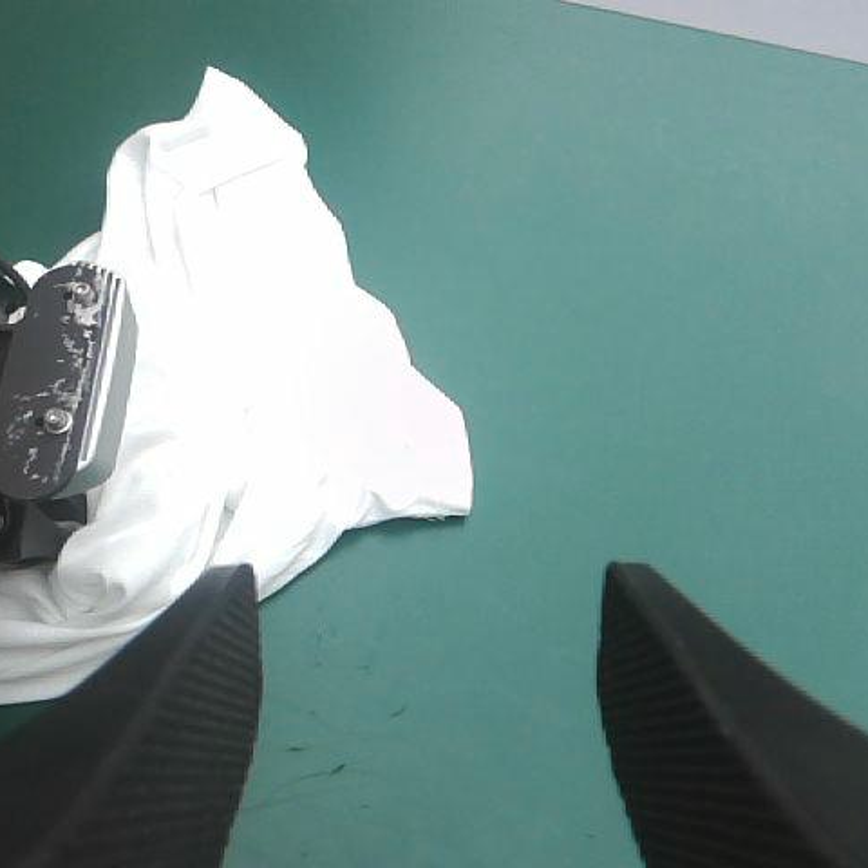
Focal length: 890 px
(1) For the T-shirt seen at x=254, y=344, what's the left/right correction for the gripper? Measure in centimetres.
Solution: 8.5 to the left
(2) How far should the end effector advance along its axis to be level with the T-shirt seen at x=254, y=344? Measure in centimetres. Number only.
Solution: 33.7
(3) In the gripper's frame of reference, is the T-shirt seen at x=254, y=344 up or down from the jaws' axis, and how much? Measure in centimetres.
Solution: 6.7 down
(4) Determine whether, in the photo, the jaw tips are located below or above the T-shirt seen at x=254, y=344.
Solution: below
